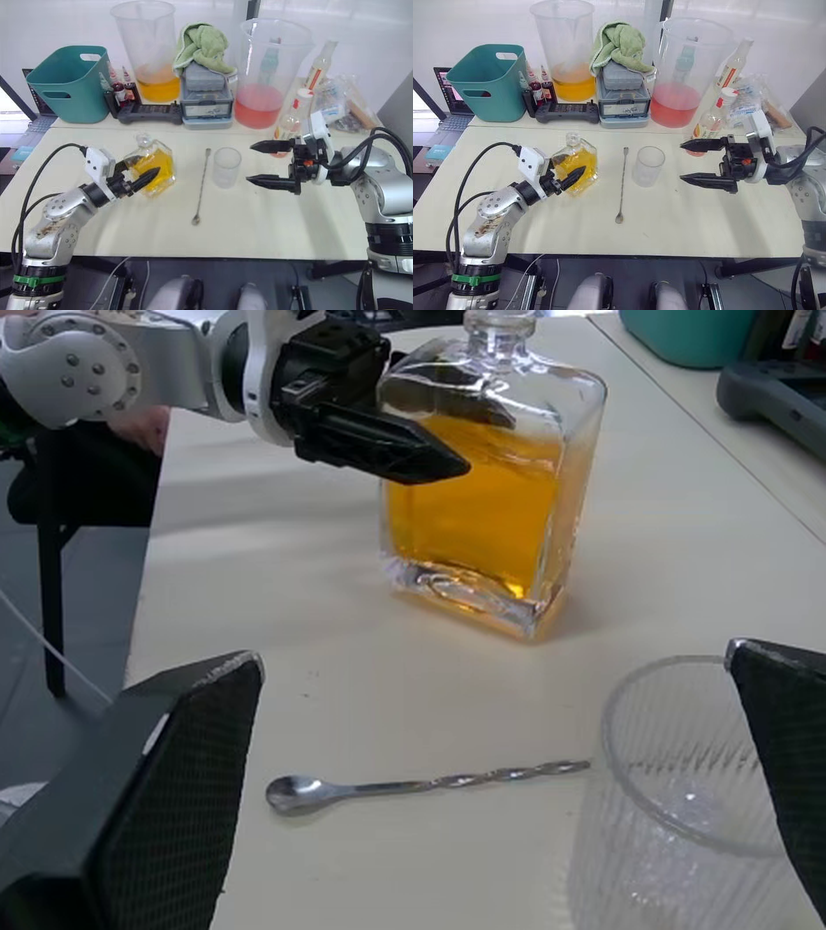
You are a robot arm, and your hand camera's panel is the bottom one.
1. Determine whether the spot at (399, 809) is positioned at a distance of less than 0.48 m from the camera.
yes
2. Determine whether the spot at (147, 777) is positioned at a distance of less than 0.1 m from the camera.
yes
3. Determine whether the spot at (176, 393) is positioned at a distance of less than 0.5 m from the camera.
yes
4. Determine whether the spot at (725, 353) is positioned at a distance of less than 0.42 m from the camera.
no
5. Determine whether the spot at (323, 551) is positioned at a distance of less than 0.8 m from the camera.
yes
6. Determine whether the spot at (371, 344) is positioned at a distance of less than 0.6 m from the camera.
yes
